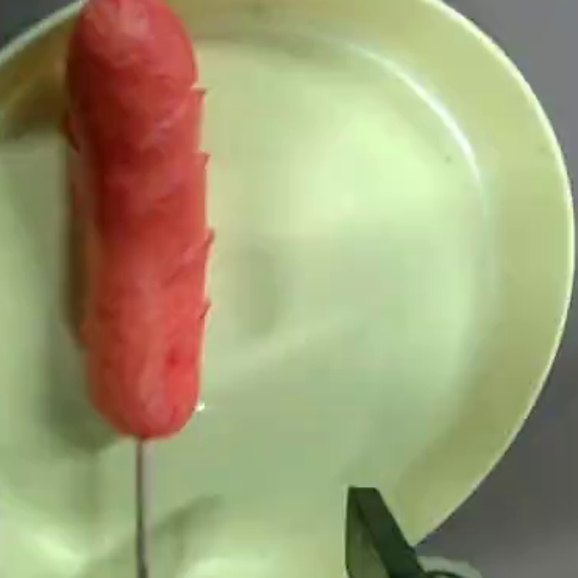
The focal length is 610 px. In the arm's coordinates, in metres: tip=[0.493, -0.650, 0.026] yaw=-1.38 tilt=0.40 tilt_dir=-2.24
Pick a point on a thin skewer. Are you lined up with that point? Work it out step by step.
Thin skewer: at (144, 542)
Spot straight below the gripper: (160, 449)
Error right in the image ~ -0.006 m
Error up in the image ~ -0.028 m
Image right, in the arm's axes = (cos(yaw), sin(yaw)) = (cos(-1.38), sin(-1.38)) = (0.190, -0.982)
Image up, in the arm's axes = (-sin(yaw), cos(yaw)) = (0.982, 0.190)
Move = error right * image right + error up * image up = -0.006 * (0.190, -0.982) + (-0.028) * (0.982, 0.190) = (-0.029, 0.001) m
New position = tip + move = (0.493, -0.650) + (-0.029, 0.001) = (0.464, -0.649) m
Length of the move = sqrt((-0.029)**2 + 0.001**2) = 0.029 m
Lined up (within 0.02 m)? 0.029 >= 0.02, so no
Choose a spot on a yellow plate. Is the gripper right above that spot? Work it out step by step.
Yellow plate: at (361, 310)
Spot straight below the gripper: (160, 449)
Error right in the image ~ 0.061 m
Error up in the image ~ 0.036 m
Image right, in the arm's axes = (cos(yaw), sin(yaw)) = (cos(-1.38), sin(-1.38)) = (0.190, -0.982)
Image up, in the arm's axes = (-sin(yaw), cos(yaw)) = (0.982, 0.190)
Move = error right * image right + error up * image up = 0.061 * (0.190, -0.982) + 0.036 * (0.982, 0.190) = (0.047, -0.053) m
New position = tip + move = (0.493, -0.650) + (0.047, -0.053) = (0.540, -0.703) m
Length of the move = sqrt(0.047**2 + (-0.053)**2) = 0.071 m
Lined up (within 0.02 m)? 0.071 >= 0.02, so no
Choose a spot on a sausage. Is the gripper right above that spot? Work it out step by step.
Sausage: at (138, 216)
Spot straight below the gripper: (160, 449)
Error right in the image ~ -0.005 m
Error up in the image ~ 0.074 m
Image right, in the arm's axes = (cos(yaw), sin(yaw)) = (cos(-1.38), sin(-1.38)) = (0.190, -0.982)
Image up, in the arm's axes = (-sin(yaw), cos(yaw)) = (0.982, 0.190)
Move = error right * image right + error up * image up = -0.005 * (0.190, -0.982) + 0.074 * (0.982, 0.190) = (0.072, 0.019) m
New position = tip + move = (0.493, -0.650) + (0.072, 0.019) = (0.565, -0.631) m
Length of the move = sqrt(0.072**2 + 0.019**2) = 0.074 m
Lined up (within 0.02 m)? 0.074 >= 0.02, so no
